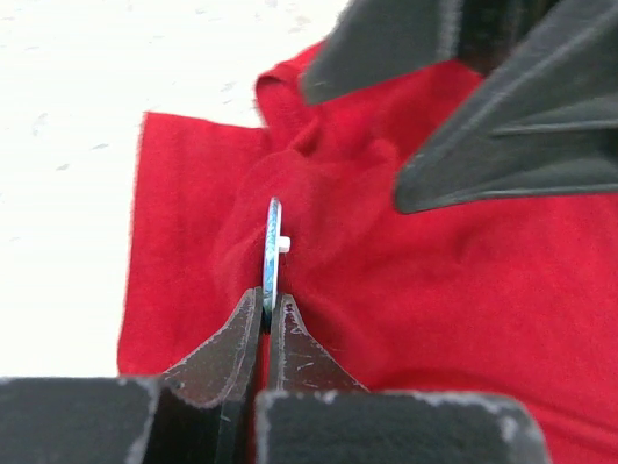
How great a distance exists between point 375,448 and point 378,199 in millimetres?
278

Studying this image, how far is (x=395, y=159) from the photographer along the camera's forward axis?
1.030 feet

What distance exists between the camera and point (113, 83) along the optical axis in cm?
31.6

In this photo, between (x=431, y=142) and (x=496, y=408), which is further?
(x=431, y=142)

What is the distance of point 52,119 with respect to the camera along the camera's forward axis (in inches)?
11.82

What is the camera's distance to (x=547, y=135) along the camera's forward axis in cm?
14.3

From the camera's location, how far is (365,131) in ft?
1.072

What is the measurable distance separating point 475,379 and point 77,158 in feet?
0.981

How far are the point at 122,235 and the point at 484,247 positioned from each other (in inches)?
9.67

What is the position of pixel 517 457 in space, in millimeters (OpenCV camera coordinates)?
(14, 15, 30)

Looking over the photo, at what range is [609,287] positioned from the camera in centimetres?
33.2

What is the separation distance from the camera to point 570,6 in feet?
0.398

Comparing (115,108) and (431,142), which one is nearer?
(431,142)

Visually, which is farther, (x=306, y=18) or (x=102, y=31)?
(x=306, y=18)

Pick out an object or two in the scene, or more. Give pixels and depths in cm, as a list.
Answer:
- dark-red T-shirt (479, 318): 30.8 cm
- brooch (272, 241): 14.0 cm

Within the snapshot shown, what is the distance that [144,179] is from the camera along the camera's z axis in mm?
296

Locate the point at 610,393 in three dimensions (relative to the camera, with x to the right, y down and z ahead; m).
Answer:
(0.204, 0.110, 0.309)

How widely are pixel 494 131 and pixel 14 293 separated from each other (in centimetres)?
27.4
